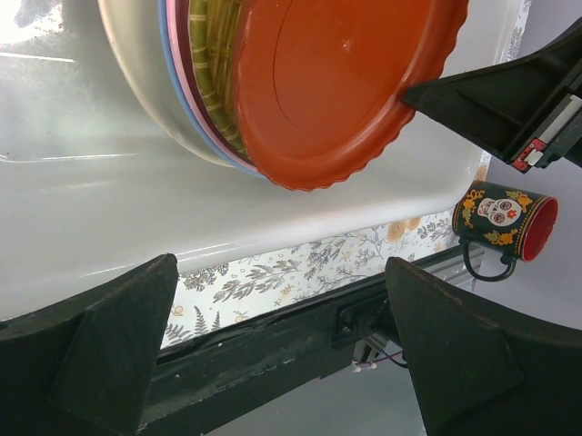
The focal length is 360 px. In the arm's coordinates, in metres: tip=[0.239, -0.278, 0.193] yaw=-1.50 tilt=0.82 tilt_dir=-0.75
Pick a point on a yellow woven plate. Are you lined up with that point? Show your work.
Yellow woven plate: at (215, 17)
Spot straight below the gripper: (204, 218)
Gap right in the picture ≈ 0.011 m
Gap up in the picture ≈ 0.101 m
Picture right, in the arm's axes = (cos(yaw), sin(yaw)) = (cos(-1.50), sin(-1.50)) = (0.071, -0.997)
Picture up, in the arm's axes = (-sin(yaw), cos(yaw)) = (0.997, 0.071)
Move = gap right × picture right + gap up × picture up = 0.011 × (0.071, -0.997) + 0.101 × (0.997, 0.071) = (0.101, -0.004) m
Target = tip + move = (0.239, -0.278) + (0.101, -0.004) = (0.340, -0.282) m
Distance to move = √(0.101² + (-0.004)²) = 0.101 m
Lined up (within 0.02 m)? 0.101 ≥ 0.02, so no
